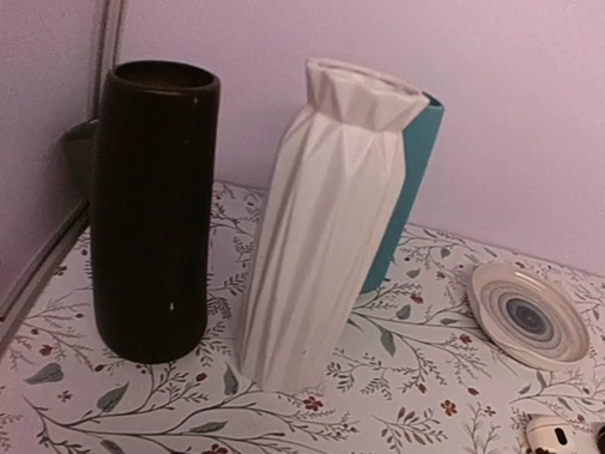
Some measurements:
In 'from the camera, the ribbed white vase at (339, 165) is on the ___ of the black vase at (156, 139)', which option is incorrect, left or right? left
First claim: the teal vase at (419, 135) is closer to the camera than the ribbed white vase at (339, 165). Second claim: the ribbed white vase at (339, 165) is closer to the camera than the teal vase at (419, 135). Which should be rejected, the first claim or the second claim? the first claim
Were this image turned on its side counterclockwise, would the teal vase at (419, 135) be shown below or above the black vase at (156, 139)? above
